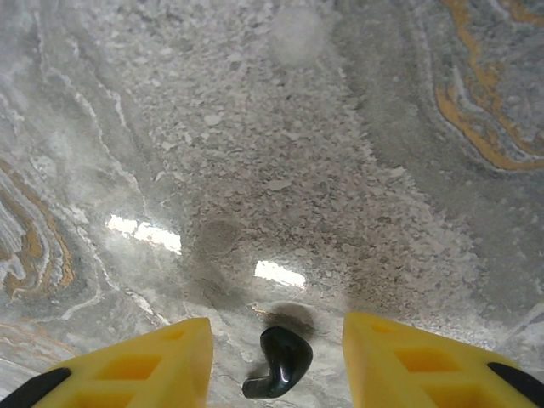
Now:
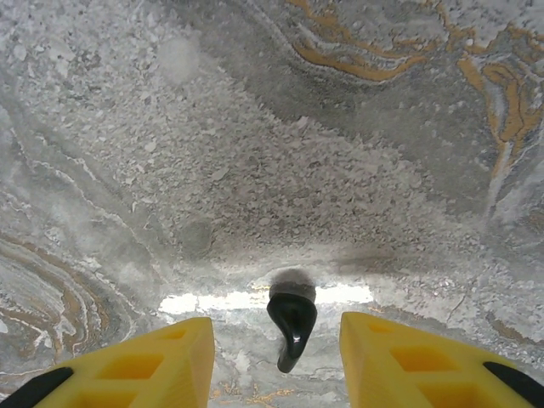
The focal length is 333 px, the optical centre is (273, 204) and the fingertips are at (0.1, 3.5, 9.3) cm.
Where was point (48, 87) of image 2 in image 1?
out of view
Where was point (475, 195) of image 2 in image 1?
[515, 311]
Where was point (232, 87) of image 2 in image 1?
[343, 100]
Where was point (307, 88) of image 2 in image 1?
[422, 140]
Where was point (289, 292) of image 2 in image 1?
[288, 327]
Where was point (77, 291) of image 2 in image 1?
[46, 236]
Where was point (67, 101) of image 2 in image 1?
[130, 16]
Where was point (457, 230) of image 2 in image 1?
[479, 333]
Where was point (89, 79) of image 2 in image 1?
[172, 3]
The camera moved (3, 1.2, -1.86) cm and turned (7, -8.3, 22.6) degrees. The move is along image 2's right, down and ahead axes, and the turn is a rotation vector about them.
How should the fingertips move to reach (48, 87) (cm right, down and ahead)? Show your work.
Match in image 1: out of view, so can't triangulate
Depth by eye ≈ 9.9 cm
Right of the camera = (x - centre x) × depth / focal length = (48 - 273) × 9.9 / 333 = -6.7 cm
Down from the camera = (y - centre y) × depth / focal length = (87 - 204) × 9.9 / 333 = -3.5 cm
Offset = (right, down, depth) - fingertips = (-6.7, -3.5, 9.9) - (0.1, 3.5, 9.3) = (-6.8, -7.0, 0.6) cm
If I closed now, would that point be between the fingertips? no
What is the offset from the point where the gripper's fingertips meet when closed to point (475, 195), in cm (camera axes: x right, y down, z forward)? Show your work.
Match in image 1: (515, 311)
Lens distortion: small
Corrected for the turn = (515, 311) rotated by (-7, 8.3, -22.6) degrees = (644, 243)
Disparity in x = 644 - 475 = 169 px
Pixels from centre = 644 - 273 = 371 px
Depth = (focal length × move right - pixels from centre × move ahead) / disparity = (333 × 3 - 371 × (-1.86)) / 169 = (999 - (-690.06)) / 169 = 1689.06 / 169 = 10.0 cm
Right of the camera = (x - centre x) × depth / focal length = (475 - 273) × 10.0 / 333 = 6.1 cm
Down from the camera = (y - centre y) × depth / focal length = (195 - 204) × 10.0 / 333 = -0.3 cm
Offset = (right, down, depth) - fingertips = (6.1, -0.3, 10.0) - (0.1, 3.5, 9.3) = (6.0, -3.8, 0.7) cm
If I closed now, would that point be between the fingertips? no
